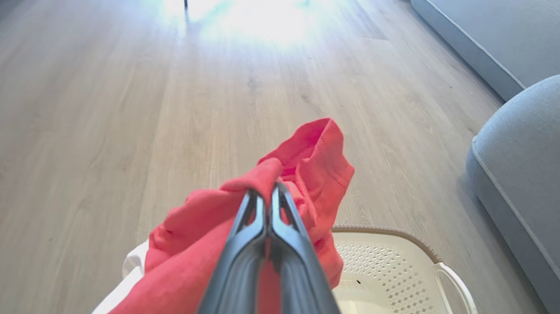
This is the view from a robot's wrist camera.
Measured from the camera, is the spot at pixel x=275, y=39 farther than the spot at pixel x=65, y=95?
Yes.
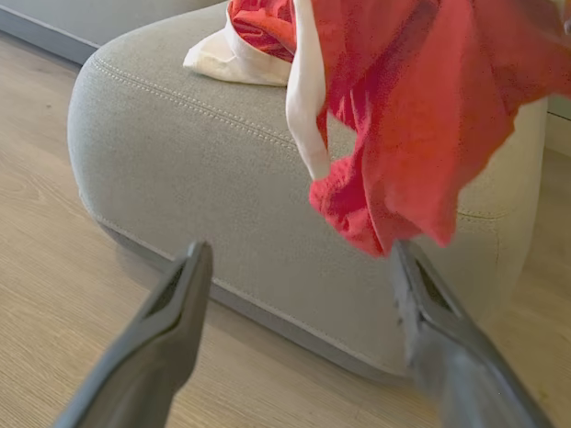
Measured from the camera, is the spot at pixel x=123, y=174 farther than the spot at pixel x=531, y=289?
No.
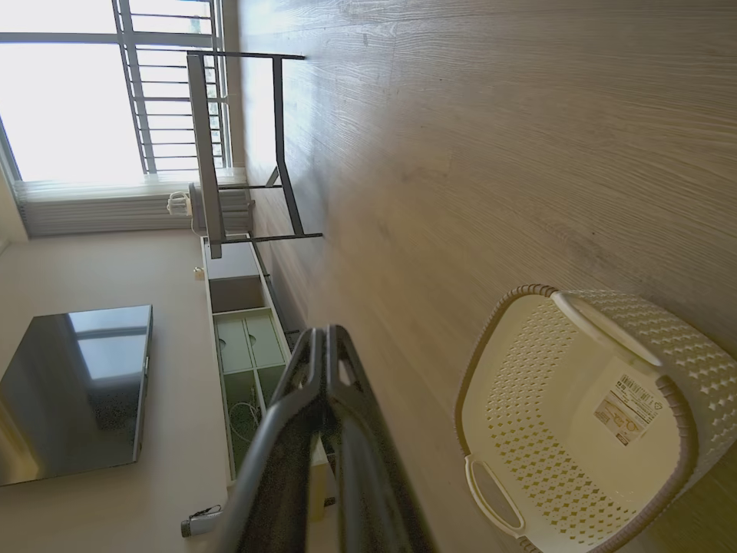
Measured from the camera, is the spot at pixel x=137, y=525 farther than the spot at pixel x=97, y=362?
No.
